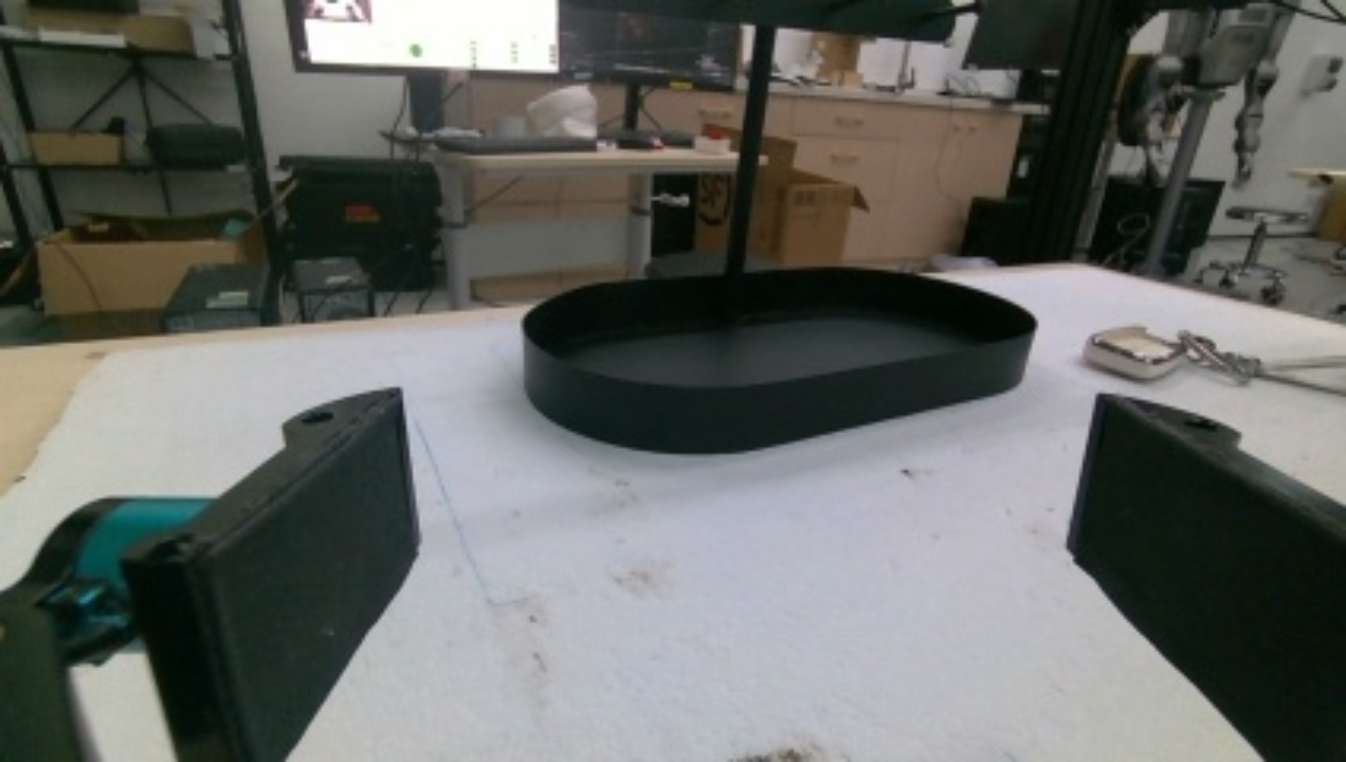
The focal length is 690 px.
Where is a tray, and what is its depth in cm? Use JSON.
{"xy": [849, 347], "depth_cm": 41.2}
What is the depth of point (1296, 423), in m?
0.35
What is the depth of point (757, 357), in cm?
38.7
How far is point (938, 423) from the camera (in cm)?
32.4
